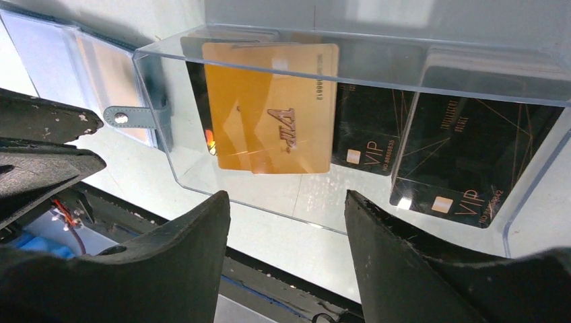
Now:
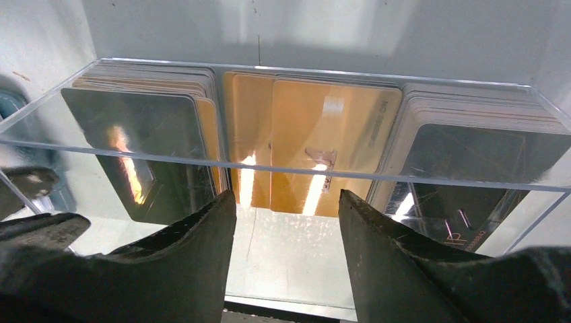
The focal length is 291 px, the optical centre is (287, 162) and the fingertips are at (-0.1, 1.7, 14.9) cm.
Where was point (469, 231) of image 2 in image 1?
[485, 192]
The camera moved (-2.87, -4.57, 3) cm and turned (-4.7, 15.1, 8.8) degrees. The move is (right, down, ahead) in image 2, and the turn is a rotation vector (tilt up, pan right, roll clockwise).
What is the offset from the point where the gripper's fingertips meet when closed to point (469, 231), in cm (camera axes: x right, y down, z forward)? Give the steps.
Match in image 1: (485, 192)
Lens distortion: small
Without the rotation = (485, 192) rotated by (4.7, -15.1, -8.8) degrees = (388, 144)
Disparity in y = 144 - 231 = -87 px
Pixels from centre = 144 - 162 = -18 px
Depth = (focal length × move down - pixels from centre × move ahead) / disparity = (291 × (-4.57) - (-18) × 3) / (-87) = (-1329.87 - (-54)) / (-87) = -1275.87 / (-87) = 14.7 cm
Right of the camera = (x - centre x) × depth / focal length = (469 - 287) × 14.7 / 291 = 9.2 cm
Down from the camera = (y - centre y) × depth / focal length = (231 - 162) × 14.7 / 291 = 3.5 cm
Offset = (right, down, depth) - fingertips = (9.2, 3.5, 14.7) - (-0.1, 1.7, 14.9) = (9.3, 1.8, -0.2) cm
Is that point where the fingertips would close? no
